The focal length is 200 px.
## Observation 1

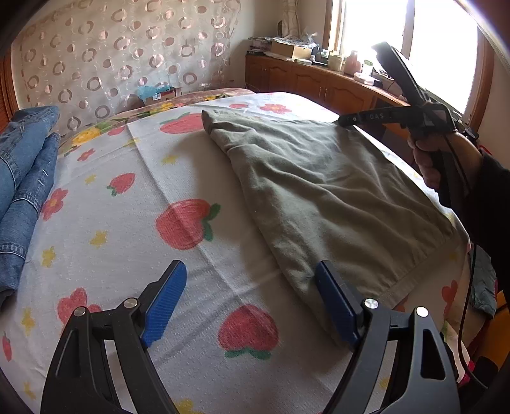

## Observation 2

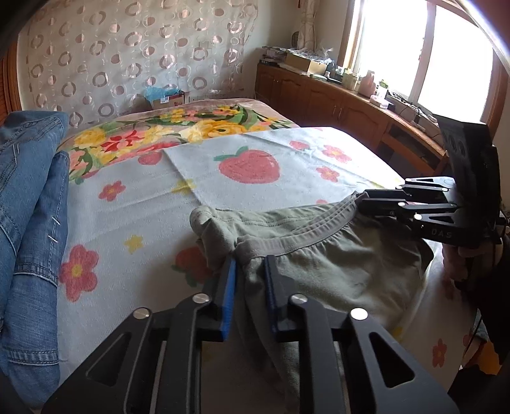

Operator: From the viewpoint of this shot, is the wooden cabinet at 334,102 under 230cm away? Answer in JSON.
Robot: {"result": true}
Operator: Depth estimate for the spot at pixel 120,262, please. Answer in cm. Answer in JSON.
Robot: {"result_cm": 13.4}
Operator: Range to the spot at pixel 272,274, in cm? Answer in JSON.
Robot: {"result_cm": 9.6}
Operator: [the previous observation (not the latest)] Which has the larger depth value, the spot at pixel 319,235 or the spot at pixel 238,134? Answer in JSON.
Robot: {"result": "spot at pixel 238,134"}
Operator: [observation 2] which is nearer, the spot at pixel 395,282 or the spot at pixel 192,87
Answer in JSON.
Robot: {"result": "spot at pixel 395,282"}
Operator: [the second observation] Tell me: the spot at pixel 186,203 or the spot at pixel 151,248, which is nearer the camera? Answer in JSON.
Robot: {"result": "spot at pixel 151,248"}
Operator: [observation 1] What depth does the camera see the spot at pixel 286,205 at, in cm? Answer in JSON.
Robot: {"result_cm": 14.6}
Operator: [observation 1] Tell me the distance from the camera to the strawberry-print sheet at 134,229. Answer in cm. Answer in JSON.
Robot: {"result_cm": 14.0}
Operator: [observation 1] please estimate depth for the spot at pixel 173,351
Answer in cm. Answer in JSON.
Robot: {"result_cm": 8.7}
